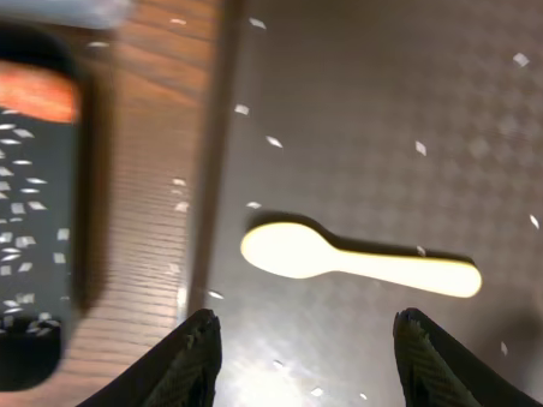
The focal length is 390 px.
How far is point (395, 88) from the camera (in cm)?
24.7
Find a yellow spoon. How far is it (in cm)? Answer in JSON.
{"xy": [284, 246], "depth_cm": 24.1}
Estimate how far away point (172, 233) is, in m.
0.24
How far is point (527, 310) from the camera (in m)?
0.28
